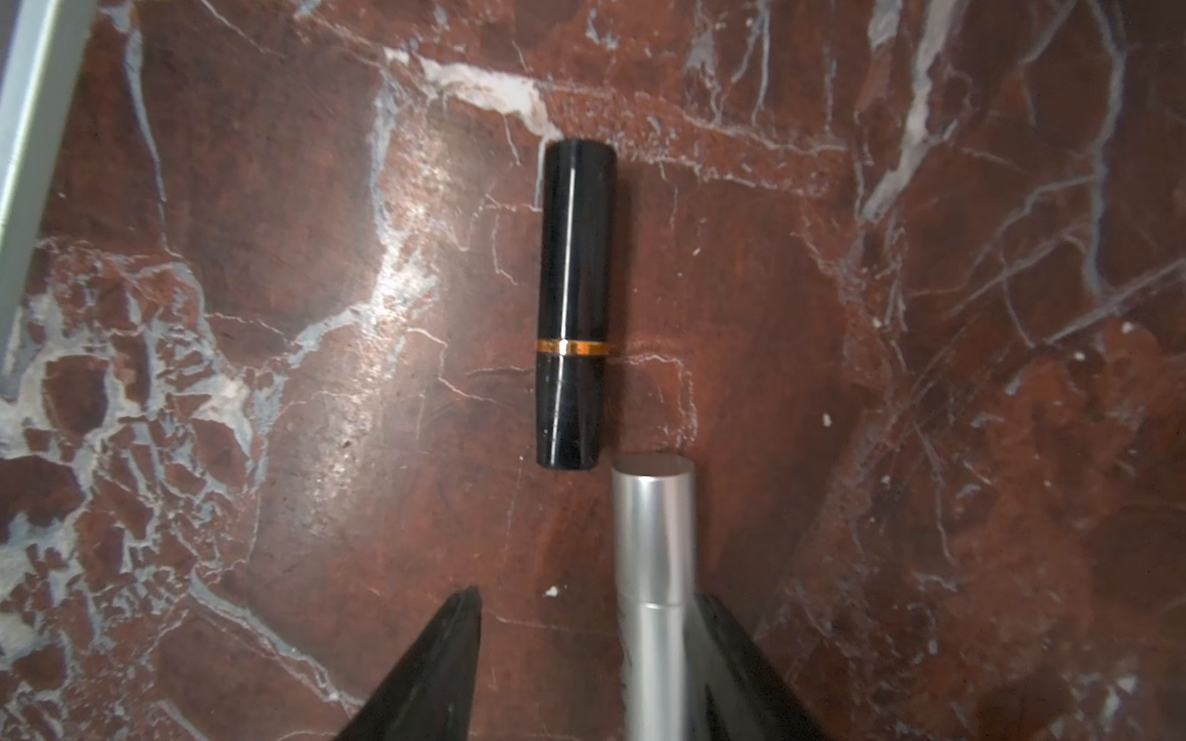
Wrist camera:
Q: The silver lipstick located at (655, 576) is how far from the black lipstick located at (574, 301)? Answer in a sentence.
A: I'd say 7.0 cm.
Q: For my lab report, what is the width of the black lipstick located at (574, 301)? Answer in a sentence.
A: I'd say 1.8 cm.
